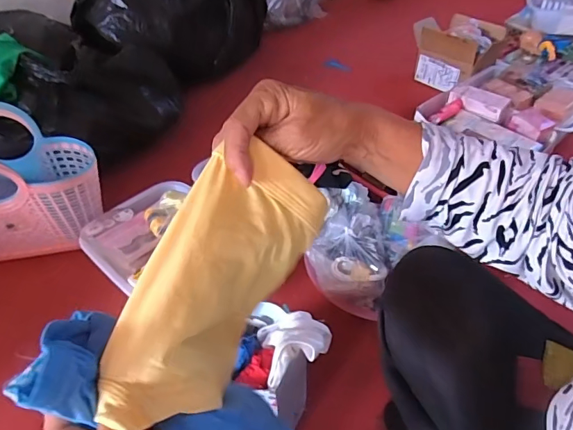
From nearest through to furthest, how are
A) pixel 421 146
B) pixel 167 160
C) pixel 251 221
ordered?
pixel 251 221 < pixel 421 146 < pixel 167 160

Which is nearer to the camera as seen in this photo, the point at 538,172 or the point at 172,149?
the point at 538,172

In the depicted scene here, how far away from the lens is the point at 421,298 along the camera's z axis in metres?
0.476

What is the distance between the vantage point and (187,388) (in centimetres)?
27.1

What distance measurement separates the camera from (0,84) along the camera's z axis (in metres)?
0.797

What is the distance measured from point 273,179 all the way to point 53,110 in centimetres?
70.1

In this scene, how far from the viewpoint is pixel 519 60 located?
4.323 ft

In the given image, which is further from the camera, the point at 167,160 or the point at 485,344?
the point at 167,160

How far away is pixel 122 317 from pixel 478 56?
1.196 meters

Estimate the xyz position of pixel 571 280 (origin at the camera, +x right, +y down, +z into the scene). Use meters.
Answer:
(0.230, 0.053, 0.344)

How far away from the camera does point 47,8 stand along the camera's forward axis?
1.204 m

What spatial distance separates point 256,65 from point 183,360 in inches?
46.87

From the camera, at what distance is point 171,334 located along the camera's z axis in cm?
27.0

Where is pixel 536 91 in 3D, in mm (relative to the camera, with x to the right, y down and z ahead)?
(656, -324, 1123)

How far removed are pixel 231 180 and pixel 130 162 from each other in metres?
0.762

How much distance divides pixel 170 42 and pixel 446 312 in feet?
3.096

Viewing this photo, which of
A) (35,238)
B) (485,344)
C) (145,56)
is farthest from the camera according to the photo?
(145,56)

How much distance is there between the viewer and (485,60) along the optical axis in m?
1.185

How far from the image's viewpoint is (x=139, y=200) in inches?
31.33

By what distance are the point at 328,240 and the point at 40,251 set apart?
517mm

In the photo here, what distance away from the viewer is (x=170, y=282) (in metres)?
0.277

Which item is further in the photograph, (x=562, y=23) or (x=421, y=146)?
(x=562, y=23)

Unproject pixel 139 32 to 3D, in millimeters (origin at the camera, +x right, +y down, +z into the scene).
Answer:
(-340, -421, 1023)
